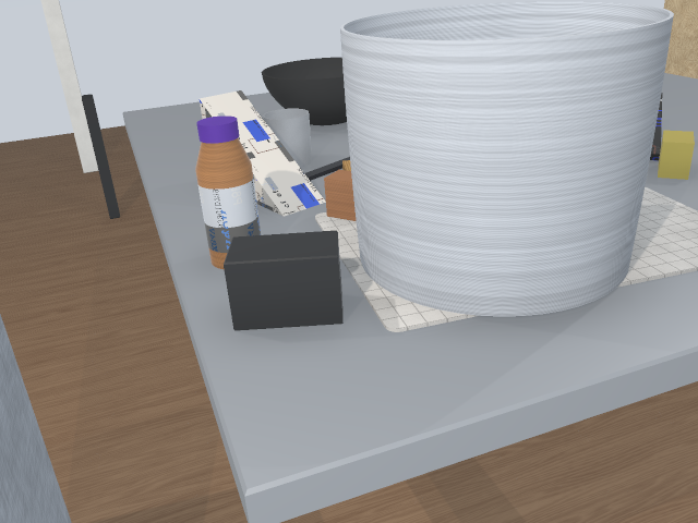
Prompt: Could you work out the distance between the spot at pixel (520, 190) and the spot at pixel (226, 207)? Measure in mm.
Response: 224

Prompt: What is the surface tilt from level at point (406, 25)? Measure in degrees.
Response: 90

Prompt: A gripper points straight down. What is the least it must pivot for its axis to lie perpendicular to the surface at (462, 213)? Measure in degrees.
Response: 88

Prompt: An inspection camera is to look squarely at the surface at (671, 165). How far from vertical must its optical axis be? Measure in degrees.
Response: 90

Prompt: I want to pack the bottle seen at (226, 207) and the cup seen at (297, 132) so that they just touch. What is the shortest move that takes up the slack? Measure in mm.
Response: 210

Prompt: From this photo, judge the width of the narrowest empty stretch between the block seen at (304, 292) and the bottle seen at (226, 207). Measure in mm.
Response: 53

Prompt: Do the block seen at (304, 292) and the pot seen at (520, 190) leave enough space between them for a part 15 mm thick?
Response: yes

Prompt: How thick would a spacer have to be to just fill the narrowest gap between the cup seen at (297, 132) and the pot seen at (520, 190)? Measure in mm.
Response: 194

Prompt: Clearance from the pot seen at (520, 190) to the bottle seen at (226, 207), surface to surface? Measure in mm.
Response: 77

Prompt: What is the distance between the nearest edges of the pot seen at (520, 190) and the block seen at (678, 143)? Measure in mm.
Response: 142

